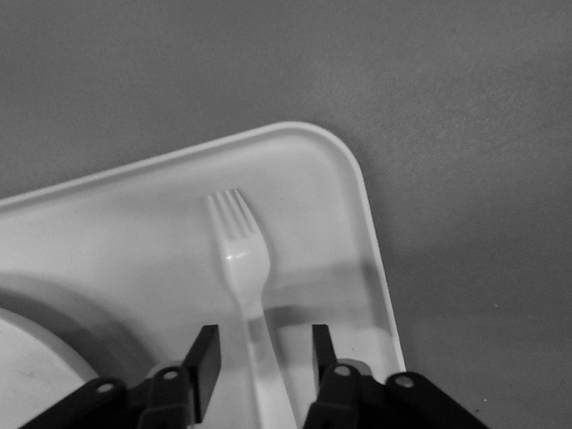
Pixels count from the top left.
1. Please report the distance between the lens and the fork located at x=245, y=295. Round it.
17 cm
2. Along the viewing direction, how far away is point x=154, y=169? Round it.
17 cm
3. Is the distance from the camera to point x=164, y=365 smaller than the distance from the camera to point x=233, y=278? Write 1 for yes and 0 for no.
1
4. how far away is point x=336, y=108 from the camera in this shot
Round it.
17 cm
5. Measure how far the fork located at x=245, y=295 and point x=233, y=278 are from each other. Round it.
1 cm
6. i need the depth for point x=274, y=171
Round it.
17 cm
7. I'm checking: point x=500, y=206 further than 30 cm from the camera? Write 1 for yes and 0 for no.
0
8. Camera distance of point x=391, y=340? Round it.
18 cm
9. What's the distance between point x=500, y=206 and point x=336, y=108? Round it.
10 cm
